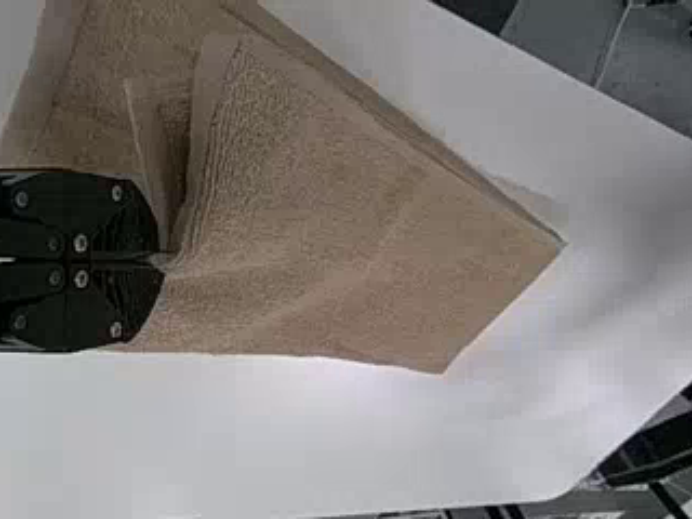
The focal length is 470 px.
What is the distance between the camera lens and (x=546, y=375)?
0.58m

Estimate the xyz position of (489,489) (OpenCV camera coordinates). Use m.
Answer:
(0.226, 0.364, 0.752)

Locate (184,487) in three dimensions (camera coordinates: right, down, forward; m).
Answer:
(-0.176, 0.249, 0.501)

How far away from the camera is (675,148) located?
423 millimetres

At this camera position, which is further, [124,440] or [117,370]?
[124,440]

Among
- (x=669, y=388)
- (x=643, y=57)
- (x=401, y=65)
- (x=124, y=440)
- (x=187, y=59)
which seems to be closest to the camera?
(x=187, y=59)

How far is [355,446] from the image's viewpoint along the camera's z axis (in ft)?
1.82

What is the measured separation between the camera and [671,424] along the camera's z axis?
42.7 cm

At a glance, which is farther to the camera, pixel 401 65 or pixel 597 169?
pixel 597 169

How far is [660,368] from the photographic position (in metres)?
0.67

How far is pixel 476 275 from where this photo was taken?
400mm

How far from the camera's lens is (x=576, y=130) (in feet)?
1.24

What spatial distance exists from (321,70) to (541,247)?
24.8cm

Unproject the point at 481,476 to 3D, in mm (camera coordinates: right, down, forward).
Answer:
(200, 324, 710)

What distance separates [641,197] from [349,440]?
0.39m

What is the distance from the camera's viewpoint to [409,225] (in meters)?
0.33

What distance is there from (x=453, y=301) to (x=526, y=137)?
0.15 m

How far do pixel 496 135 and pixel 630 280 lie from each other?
0.28 metres

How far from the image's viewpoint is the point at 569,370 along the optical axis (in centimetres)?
59.8

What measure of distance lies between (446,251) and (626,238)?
0.23m

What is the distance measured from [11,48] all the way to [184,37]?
0.298 feet

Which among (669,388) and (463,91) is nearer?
(463,91)

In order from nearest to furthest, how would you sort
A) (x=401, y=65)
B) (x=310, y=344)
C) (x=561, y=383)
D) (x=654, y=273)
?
(x=401, y=65) → (x=310, y=344) → (x=654, y=273) → (x=561, y=383)
